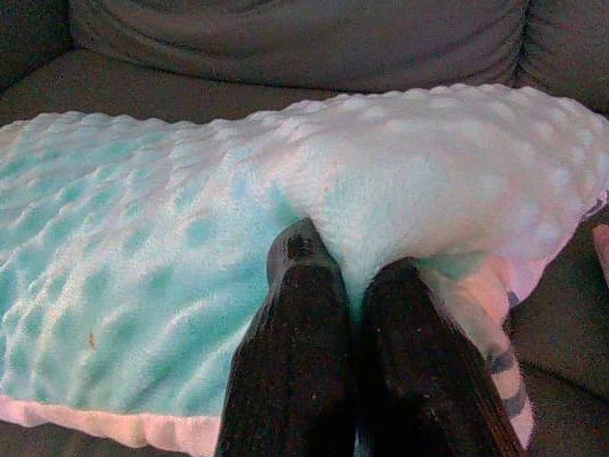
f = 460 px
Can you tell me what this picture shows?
My two black gripper fingers are touching a soft, bumpy, mint-and-white fabric item lying on a dark grey couch.
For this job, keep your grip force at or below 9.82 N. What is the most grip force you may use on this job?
9.82 N
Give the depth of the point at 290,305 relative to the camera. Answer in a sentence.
The depth at the point at 290,305 is 6.9 cm.
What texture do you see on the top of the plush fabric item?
It is covered in raised, rounded bumps.
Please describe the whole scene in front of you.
A plush mint-green and white fabric item with pale pinkish edges lies across the seat of a dark grey couch. My two black gripper fingers reach in from the bottom and press into its surface. The couch's back cushions are visible behind it.
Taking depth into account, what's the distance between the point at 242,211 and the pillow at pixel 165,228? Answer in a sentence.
A string stretched from the point at 242,211 to the pillow at pixel 165,228 would measure 2.7 cm.
